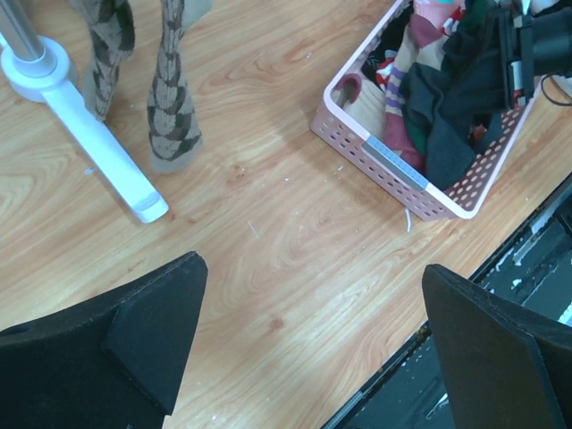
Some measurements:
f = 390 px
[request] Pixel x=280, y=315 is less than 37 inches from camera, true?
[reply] Yes.
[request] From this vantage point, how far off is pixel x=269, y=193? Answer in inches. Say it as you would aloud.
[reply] Seventeen inches.
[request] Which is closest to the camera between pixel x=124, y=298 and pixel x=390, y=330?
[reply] Pixel x=124, y=298.
